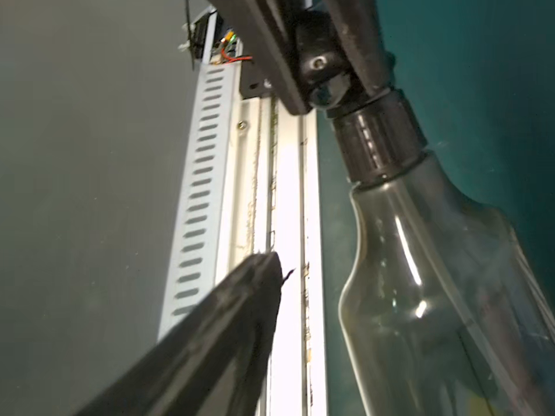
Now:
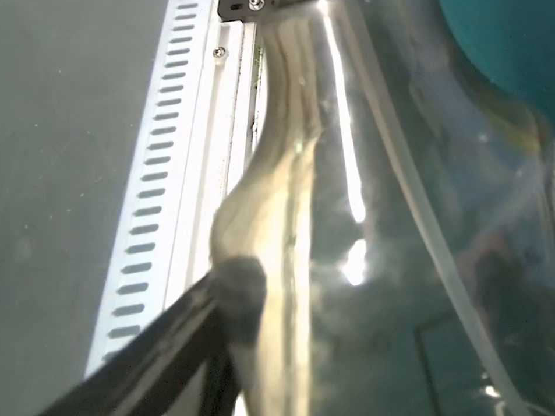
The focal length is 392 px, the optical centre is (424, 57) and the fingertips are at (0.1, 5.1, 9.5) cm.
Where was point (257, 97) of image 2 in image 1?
[273, 160]
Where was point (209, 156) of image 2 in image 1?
[239, 212]
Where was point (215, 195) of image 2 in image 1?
[245, 244]
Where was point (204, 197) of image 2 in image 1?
[236, 245]
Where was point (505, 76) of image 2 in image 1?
[478, 126]
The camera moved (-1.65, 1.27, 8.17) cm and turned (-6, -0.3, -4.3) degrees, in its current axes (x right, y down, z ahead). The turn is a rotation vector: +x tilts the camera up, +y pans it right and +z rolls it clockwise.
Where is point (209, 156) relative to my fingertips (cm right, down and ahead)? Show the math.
Same point in image 1: (239, 212)
Lens distortion: small
Corrected for the turn = (239, 212) rotated by (6, 0.3, 4.3) degrees = (238, 152)
Disparity in x = 238 − 209 = 29 px
Pixels from centre = 238 − 424 = -186 px
Depth = (focal length × move right − pixels from centre × move ahead) ÷ disparity = (392 × (-1.65) − (-186) × 8.17) ÷ 29 = (-646.8 − (-1519.62)) ÷ 29 = 872.82 ÷ 29 = 30.1 cm
Right of the camera ≈ -16.5 cm
Down from the camera ≈ 7.1 cm
From the fingertips = (right, down, depth) − fingertips = (-16.5, 7.1, 30.1) − (0.1, 5.1, 9.5) = (-16.6, 2.0, 20.6) cm
Would closing now pinch that exact spot? no
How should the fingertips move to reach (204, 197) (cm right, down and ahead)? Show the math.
Same point in image 1: (236, 245)
Lens distortion: small
Corrected for the turn = (236, 245) rotated by (6, 0.3, 4.3) degrees = (235, 183)
Disparity in x = 235 − 204 = 31 px
Pixels from centre = 235 − 424 = -189 px
Depth = (focal length × move right − pixels from centre × move ahead) ÷ disparity = (392 × (-1.65) − (-189) × 8.17) ÷ 31 = (-646.8 − (-1544.13)) ÷ 31 = 897.33 ÷ 31 = 28.9 cm
Right of the camera ≈ -16.3 cm
Down from the camera ≈ 9.6 cm
From the fingertips = (right, down, depth) − fingertips = (-16.3, 9.6, 28.9) − (0.1, 5.1, 9.5) = (-16.4, 4.5, 19.4) cm
Would closing now pinch that exact spot? no
